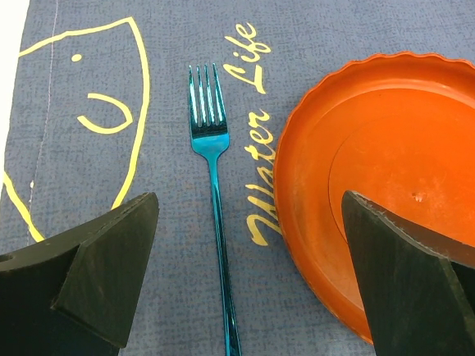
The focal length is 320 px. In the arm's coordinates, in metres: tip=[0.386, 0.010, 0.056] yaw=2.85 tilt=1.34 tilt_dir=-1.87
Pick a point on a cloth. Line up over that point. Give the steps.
Cloth: pixel (115, 31)
Going straight down, the gripper lands at: (247, 221)
Offset right in the picture ≈ -0.098 m
Offset up in the picture ≈ 0.138 m
Picture right, in the arm's axes = (cos(yaw), sin(yaw)) = (cos(2.85), sin(2.85)) = (-0.958, 0.287)
Picture up, in the arm's axes = (-sin(yaw), cos(yaw)) = (-0.287, -0.958)
Move = offset right × picture right + offset up × picture up = -0.098 × (-0.958, 0.287) + 0.138 × (-0.287, -0.958) = (0.054, -0.160) m
Goal = tip + move = (0.386, 0.010) + (0.054, -0.160) = (0.440, -0.150) m
Length of the move = √(0.054² + (-0.160)²) = 0.169 m
Lined up already (within 0.02 m)? 0.169 ≥ 0.02, so no
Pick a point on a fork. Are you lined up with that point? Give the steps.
Fork: pixel (207, 124)
Going straight down, the gripper lands at: (247, 221)
Offset right in the picture ≈ -0.025 m
Offset up in the picture ≈ 0.059 m
Picture right, in the arm's axes = (cos(yaw), sin(yaw)) = (cos(2.85), sin(2.85)) = (-0.958, 0.287)
Picture up, in the arm's axes = (-sin(yaw), cos(yaw)) = (-0.287, -0.958)
Move = offset right × picture right + offset up × picture up = -0.025 × (-0.958, 0.287) + 0.059 × (-0.287, -0.958) = (0.007, -0.064) m
Goal = tip + move = (0.386, 0.010) + (0.007, -0.064) = (0.393, -0.054) m
Length of the move = √(0.007² + (-0.064)²) = 0.064 m
Lined up (within 0.02 m)? 0.064 ≥ 0.02, so no
